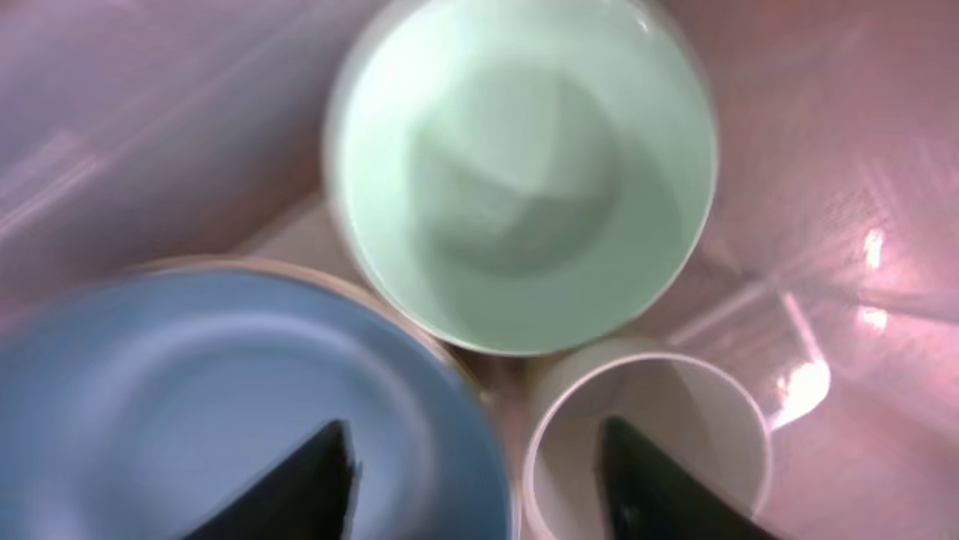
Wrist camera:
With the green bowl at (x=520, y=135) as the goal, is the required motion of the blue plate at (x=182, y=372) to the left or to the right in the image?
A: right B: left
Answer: A: right
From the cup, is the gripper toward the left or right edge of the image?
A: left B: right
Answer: A: left
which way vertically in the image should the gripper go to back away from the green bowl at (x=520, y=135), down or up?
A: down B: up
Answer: A: down
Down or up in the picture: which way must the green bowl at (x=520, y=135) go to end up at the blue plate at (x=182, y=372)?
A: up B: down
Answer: B: down
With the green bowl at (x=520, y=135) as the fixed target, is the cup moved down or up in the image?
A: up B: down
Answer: A: up
